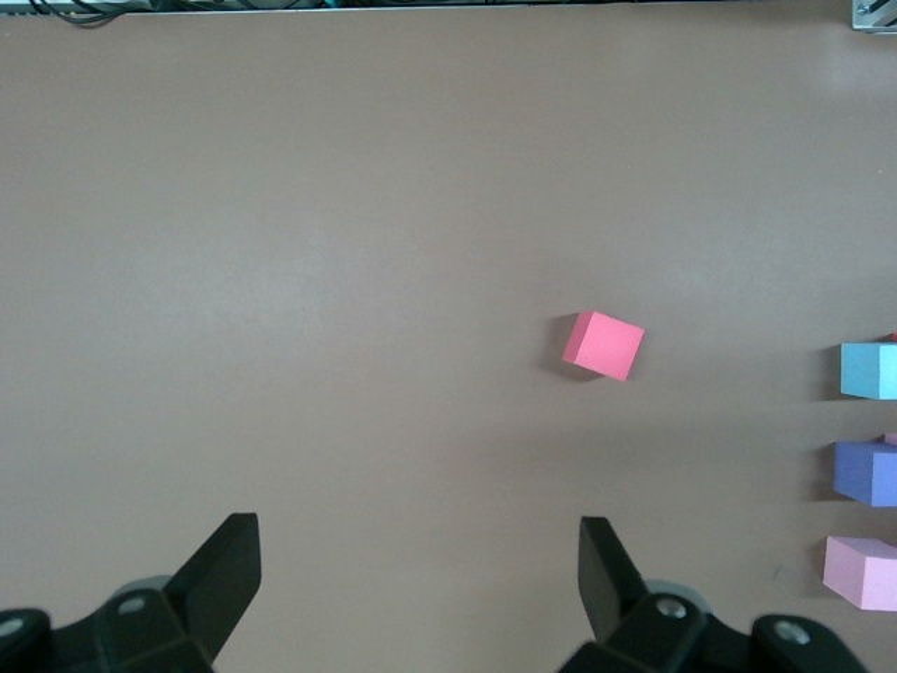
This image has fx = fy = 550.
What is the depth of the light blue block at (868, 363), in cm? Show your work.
True size ~ 6.0 cm
Edge pixels: (868, 344), (868, 397)
Size in the image = 397 - 344 = 53 px
Distance = focal length * true size / size in the image = 550 * 6.0 / 53 = 62.3 cm
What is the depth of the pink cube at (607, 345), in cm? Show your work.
True size ~ 7.1 cm
Edge pixels: (572, 333), (634, 355)
Size in the image = sqrt((634 - 572)**2 + (355 - 333)**2) = 66 px
Distance = focal length * true size / size in the image = 550 * 7.1 / 66 = 59.2 cm
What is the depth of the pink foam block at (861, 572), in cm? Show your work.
True size ~ 7.6 cm
Edge pixels: (859, 606), (863, 539)
Size in the image = sqrt((863 - 859)**2 + (606 - 539)**2) = 67 px
Distance = focal length * true size / size in the image = 550 * 7.6 / 67 = 62.4 cm
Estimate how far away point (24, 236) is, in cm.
62.8
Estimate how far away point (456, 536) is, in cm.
64.9
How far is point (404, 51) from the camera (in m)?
0.63
